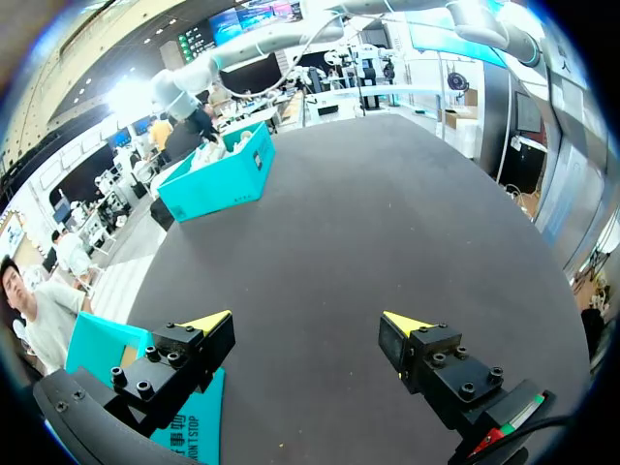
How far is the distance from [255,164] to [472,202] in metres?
0.552

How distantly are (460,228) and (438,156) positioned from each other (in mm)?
316

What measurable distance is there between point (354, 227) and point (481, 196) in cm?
33.0

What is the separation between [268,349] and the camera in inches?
9.67

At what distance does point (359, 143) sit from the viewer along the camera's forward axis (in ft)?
2.121

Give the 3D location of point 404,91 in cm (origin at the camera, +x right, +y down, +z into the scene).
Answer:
(106.6, -161.2, 165.0)

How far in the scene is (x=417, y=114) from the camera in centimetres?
324.2

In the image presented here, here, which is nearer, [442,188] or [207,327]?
[207,327]

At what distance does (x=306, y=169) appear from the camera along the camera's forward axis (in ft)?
1.923

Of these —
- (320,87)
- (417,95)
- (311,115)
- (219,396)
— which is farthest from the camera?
(320,87)

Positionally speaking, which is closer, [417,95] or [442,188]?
[442,188]

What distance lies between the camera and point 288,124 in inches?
91.35

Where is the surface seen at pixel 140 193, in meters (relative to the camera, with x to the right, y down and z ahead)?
(-4.501, -1.195, 4.076)

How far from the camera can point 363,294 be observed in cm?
27.4

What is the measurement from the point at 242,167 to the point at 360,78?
10.491 feet

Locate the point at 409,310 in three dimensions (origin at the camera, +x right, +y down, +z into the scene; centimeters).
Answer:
(13.5, 9.7, 23.7)

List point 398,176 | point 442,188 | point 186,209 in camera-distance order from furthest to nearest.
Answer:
point 186,209
point 398,176
point 442,188

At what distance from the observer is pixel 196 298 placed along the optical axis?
33.5 cm

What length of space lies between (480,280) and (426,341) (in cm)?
27.5

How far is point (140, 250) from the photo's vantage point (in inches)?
84.28

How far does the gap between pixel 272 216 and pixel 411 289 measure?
1.060 feet

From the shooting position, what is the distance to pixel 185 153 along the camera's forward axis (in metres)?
1.397

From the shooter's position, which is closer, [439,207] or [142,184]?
[439,207]
